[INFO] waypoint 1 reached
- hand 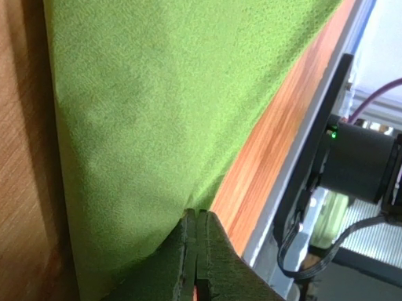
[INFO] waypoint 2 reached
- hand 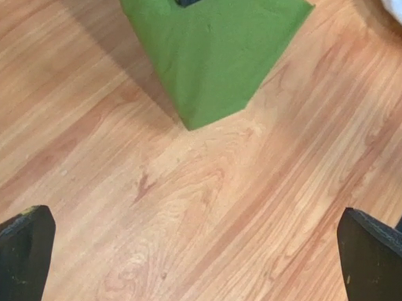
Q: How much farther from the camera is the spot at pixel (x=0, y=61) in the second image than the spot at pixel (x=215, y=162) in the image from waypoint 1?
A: 0.217 metres.
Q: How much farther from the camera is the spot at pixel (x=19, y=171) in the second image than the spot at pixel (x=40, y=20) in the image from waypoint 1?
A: 0.276 metres.
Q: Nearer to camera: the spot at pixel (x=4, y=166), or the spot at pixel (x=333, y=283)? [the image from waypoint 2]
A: The spot at pixel (x=4, y=166).
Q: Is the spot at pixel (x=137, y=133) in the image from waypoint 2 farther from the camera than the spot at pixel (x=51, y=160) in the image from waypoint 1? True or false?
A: True.
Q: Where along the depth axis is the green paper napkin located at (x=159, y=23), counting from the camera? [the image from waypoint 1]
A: ~0.085 metres.
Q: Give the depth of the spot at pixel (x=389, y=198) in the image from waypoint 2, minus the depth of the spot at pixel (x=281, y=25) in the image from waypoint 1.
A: 0.367 metres.
